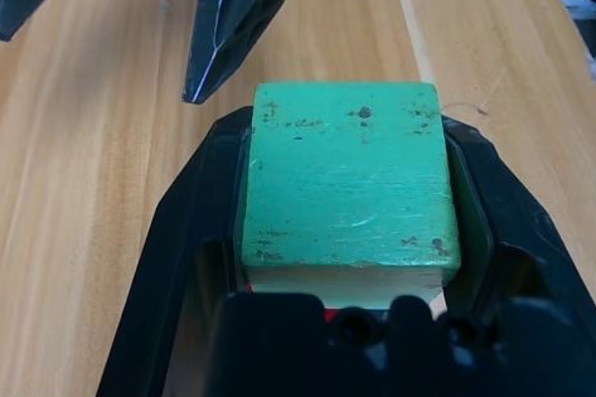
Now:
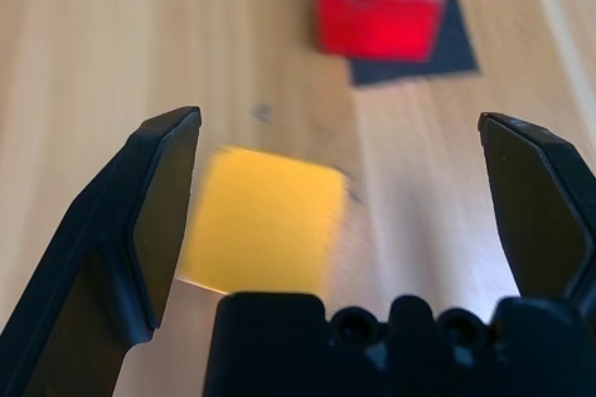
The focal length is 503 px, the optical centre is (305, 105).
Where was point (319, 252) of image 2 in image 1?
out of view
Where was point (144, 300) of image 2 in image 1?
on the gripper
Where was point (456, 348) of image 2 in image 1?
on the gripper
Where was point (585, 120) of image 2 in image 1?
out of view
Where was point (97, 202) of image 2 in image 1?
on the gripper
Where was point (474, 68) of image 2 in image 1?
hidden
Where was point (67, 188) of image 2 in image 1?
out of view
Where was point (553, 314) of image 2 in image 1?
on the gripper
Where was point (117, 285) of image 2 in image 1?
on the gripper
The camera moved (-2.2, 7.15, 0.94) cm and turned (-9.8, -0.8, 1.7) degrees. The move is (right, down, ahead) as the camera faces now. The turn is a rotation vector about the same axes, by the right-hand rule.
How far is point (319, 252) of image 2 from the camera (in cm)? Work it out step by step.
In image 1: out of view, so can't triangulate
Depth: about 13.2 cm
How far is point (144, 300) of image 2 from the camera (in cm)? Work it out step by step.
In image 1: it moves with the camera, so can't triangulate
Depth: about 8.2 cm
